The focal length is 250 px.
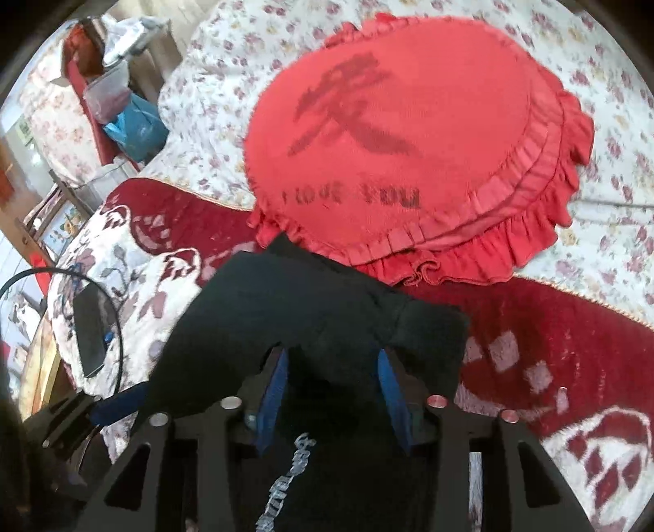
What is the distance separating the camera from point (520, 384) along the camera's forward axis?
0.114 meters

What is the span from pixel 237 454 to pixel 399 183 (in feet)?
0.622

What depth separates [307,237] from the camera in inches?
9.00

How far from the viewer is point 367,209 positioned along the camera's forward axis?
0.190 metres

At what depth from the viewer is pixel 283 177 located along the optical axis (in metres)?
0.227

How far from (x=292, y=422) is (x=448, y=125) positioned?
0.221 m

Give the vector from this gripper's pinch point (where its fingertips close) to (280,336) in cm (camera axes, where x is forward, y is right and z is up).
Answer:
(0.6, -2.8, 1.1)

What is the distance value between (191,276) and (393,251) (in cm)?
23.9

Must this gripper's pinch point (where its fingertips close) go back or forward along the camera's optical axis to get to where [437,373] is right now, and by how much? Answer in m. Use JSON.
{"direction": "back", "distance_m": 0.021}

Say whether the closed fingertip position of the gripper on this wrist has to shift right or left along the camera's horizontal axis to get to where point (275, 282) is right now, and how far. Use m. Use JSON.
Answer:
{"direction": "left", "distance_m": 0.036}

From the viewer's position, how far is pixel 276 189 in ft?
0.784

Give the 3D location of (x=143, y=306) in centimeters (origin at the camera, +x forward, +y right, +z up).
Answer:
(28.9, -26.4, -2.2)

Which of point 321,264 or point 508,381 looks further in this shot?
point 321,264

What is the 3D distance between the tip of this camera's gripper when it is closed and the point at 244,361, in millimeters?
50

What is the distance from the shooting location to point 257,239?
27.3 cm

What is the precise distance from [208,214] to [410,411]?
41.2cm

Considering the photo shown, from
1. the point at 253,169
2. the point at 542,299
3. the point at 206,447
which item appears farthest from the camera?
the point at 253,169

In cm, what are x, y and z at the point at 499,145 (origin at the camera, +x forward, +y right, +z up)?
(13.3, 12.8, 10.8)

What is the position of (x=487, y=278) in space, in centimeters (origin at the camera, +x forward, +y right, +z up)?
(17.0, 12.4, 1.0)

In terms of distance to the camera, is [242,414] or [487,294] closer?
[242,414]

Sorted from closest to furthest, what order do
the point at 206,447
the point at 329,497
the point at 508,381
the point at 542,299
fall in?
1. the point at 206,447
2. the point at 329,497
3. the point at 508,381
4. the point at 542,299

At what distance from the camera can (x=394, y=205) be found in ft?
0.592

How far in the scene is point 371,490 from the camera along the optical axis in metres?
0.085

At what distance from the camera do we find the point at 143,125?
0.583 metres

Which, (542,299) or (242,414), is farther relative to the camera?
(542,299)

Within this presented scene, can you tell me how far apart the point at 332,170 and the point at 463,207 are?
0.358 ft

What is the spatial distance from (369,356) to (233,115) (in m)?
0.506
